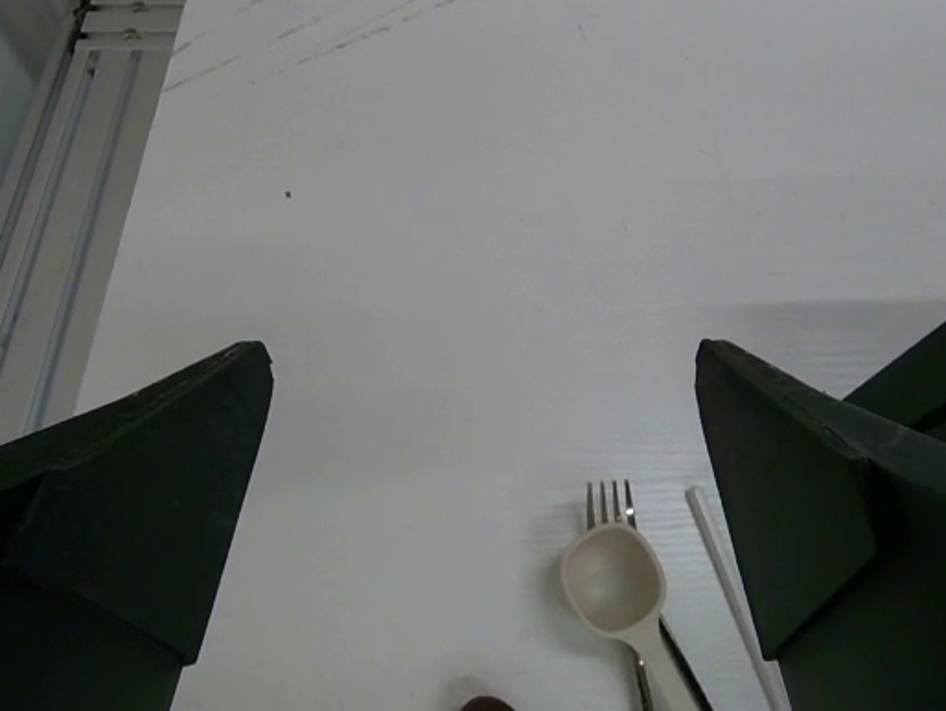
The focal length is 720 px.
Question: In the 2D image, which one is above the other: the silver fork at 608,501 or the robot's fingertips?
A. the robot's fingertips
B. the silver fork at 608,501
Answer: A

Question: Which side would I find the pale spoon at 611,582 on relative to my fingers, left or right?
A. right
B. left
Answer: A

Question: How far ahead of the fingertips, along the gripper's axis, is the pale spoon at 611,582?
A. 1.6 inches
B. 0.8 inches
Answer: B

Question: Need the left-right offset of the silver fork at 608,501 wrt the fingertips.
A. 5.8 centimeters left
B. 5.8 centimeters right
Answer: B

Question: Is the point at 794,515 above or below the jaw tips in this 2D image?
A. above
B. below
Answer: B

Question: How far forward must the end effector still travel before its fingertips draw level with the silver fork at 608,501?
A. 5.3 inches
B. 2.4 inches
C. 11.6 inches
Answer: B

